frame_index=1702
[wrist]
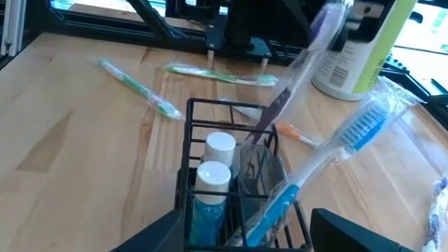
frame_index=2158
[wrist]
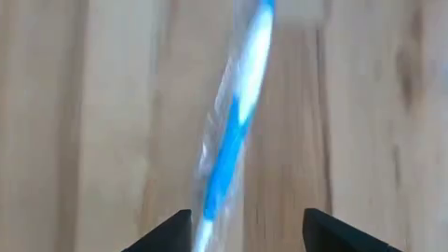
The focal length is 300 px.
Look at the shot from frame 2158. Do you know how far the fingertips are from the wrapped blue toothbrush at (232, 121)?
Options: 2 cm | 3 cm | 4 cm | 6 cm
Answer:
6 cm
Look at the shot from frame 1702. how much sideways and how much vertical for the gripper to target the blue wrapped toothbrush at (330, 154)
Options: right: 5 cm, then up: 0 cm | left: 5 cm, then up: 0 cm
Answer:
right: 5 cm, then up: 0 cm
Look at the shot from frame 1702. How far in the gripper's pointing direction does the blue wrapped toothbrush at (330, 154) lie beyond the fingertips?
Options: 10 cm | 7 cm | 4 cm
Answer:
7 cm
